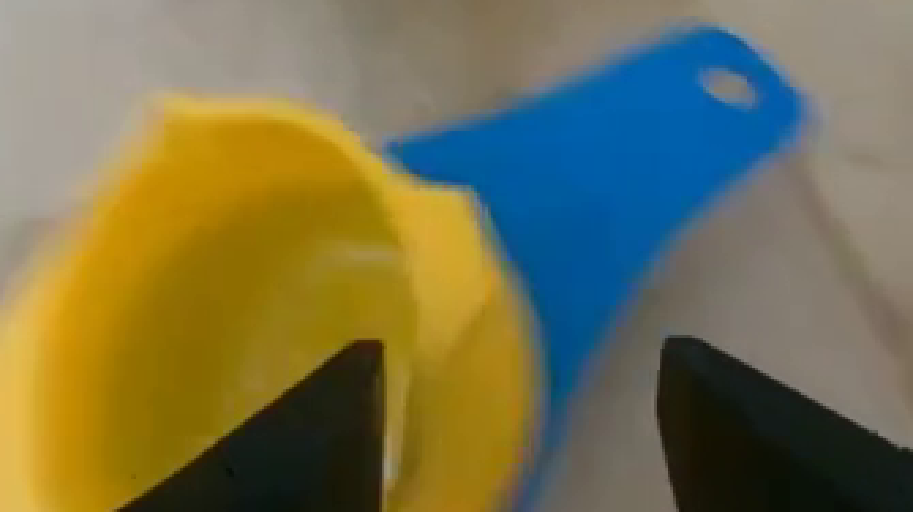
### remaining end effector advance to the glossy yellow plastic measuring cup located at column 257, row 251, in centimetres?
4.7

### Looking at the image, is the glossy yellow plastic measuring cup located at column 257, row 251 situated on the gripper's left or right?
left

